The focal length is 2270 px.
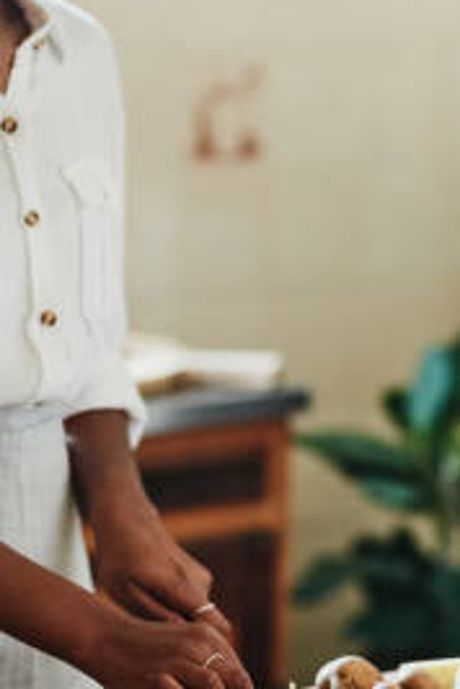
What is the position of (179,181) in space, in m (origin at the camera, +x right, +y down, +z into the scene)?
(-0.09, -0.29, 3.97)

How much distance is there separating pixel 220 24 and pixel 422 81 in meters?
0.48

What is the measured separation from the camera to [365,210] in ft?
13.9

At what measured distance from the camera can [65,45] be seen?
2.29 m

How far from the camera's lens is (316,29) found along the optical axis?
4.10m

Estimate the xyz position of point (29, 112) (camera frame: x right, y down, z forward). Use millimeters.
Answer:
(-196, -227, 2215)

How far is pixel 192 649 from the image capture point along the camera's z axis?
189cm

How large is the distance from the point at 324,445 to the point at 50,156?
5.96ft

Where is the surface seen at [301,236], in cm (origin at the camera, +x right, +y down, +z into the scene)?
(13, -20, 415)

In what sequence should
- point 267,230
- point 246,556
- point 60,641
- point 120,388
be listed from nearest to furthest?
point 60,641
point 120,388
point 246,556
point 267,230

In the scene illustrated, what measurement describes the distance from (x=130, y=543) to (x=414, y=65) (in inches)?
87.9

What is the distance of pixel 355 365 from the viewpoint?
4281mm

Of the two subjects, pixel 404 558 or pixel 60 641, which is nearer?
pixel 60 641

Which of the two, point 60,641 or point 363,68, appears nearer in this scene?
point 60,641

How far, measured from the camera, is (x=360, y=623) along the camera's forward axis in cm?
399

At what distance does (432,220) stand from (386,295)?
0.18 metres

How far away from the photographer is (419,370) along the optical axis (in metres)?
4.15

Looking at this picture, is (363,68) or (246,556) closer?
(246,556)

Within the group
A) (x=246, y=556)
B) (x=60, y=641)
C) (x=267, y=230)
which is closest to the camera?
(x=60, y=641)

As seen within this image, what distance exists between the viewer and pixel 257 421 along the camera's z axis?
3.43 meters

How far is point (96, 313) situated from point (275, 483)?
4.16 feet

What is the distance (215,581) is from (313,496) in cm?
85

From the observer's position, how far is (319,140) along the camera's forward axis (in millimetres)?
4144
